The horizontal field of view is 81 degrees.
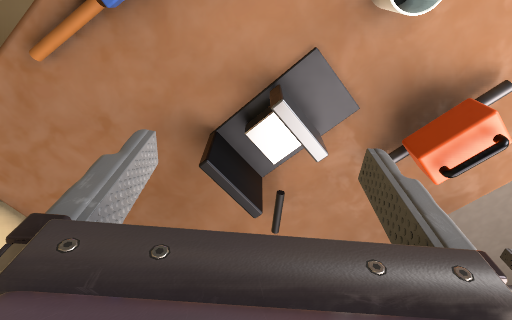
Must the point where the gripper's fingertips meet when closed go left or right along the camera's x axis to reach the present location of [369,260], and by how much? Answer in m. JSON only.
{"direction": "right", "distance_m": 0.025}

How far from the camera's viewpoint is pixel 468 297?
0.215 ft

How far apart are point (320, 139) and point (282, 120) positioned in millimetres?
65

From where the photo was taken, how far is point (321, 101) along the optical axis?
0.390 meters

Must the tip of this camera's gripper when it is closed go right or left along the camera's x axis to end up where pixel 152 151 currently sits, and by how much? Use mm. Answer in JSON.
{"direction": "left", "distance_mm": 55}

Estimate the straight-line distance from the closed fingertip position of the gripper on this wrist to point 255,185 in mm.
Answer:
243

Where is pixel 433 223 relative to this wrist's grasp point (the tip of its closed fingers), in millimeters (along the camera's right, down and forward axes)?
(60, 25, -57)

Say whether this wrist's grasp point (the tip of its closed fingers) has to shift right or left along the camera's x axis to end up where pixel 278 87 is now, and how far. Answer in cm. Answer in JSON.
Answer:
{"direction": "right", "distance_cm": 2.5}

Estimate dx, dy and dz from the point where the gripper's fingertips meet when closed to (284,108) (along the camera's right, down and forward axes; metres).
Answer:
(0.028, -0.053, 0.163)

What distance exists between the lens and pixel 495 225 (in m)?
1.482

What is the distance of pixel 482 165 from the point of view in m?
0.437

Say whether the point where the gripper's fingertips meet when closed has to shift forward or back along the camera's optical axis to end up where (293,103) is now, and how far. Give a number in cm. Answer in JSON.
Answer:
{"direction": "forward", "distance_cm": 20.4}

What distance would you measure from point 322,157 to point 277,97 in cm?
8.8

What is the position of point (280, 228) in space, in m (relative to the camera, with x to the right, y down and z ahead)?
(0.040, 0.113, 0.499)

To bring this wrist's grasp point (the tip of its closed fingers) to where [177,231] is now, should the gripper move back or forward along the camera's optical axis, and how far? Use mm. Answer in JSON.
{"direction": "back", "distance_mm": 88}

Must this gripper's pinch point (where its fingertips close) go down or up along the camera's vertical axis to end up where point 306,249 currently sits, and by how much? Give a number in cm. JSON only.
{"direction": "down", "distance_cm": 2.4}

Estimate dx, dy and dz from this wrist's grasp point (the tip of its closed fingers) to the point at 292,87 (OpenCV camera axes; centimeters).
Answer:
(4.4, -8.9, 21.8)

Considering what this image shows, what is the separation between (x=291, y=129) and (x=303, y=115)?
0.048 metres

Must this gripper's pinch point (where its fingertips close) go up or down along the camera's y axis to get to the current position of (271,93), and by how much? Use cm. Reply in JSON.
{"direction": "up", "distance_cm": 7.9}

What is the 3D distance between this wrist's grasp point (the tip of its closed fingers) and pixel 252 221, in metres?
0.344
